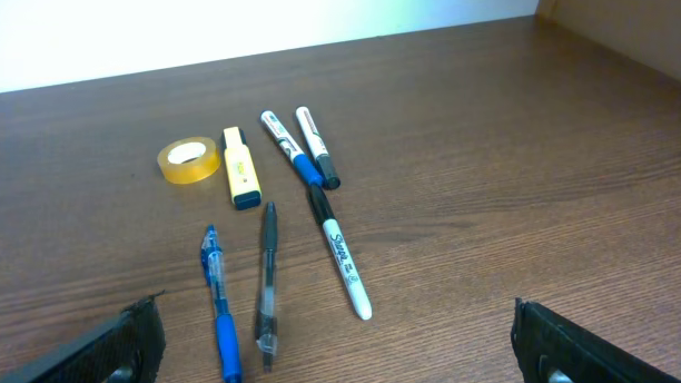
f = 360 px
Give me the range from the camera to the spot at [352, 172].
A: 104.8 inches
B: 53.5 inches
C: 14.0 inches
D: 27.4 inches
C
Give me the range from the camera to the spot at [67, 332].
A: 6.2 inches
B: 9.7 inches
B
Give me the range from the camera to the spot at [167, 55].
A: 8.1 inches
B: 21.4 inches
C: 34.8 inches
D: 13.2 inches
B
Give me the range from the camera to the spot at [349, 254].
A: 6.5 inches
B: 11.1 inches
B
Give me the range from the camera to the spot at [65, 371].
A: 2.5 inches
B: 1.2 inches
A
